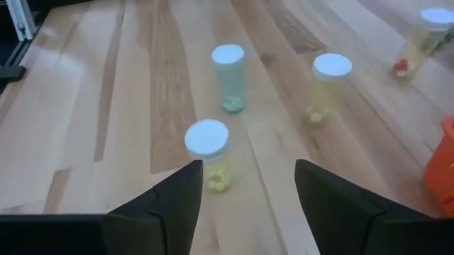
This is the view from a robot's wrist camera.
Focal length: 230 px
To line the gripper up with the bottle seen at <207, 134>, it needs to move 2 centimetres to the left.
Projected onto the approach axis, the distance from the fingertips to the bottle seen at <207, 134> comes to 3 centimetres.
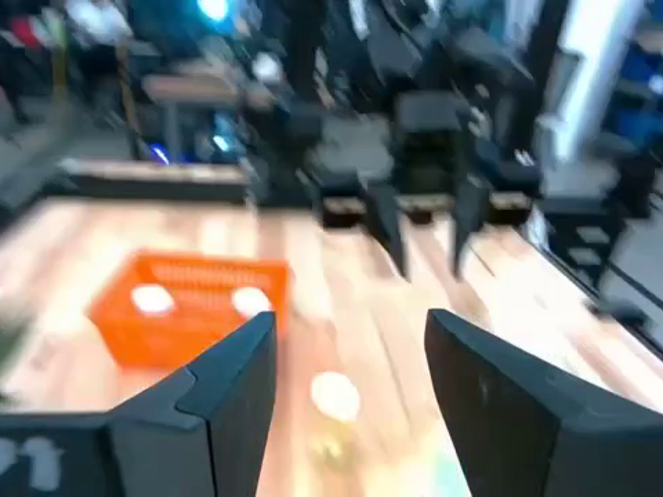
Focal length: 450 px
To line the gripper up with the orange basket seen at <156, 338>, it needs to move 13 centimetres to the left.
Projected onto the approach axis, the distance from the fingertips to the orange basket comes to 21 centimetres.
